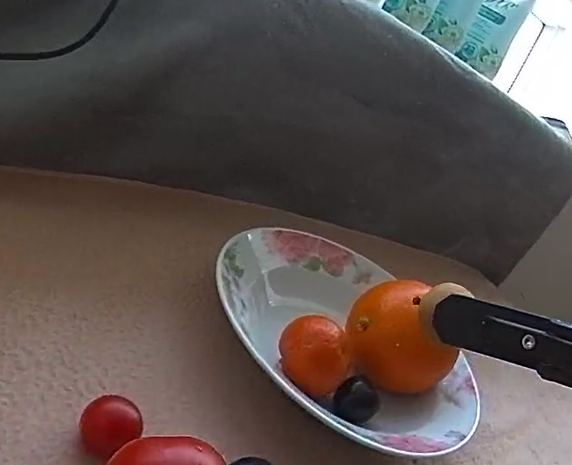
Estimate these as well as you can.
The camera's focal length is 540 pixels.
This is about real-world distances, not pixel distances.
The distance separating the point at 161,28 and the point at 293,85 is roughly 10 centimeters.
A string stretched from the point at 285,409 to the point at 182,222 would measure 15 centimeters.
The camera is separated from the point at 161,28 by 30 centimeters.
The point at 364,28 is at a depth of 36 centimeters.
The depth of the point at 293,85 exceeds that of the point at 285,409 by 9 centimeters.
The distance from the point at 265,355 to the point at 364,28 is 23 centimeters.
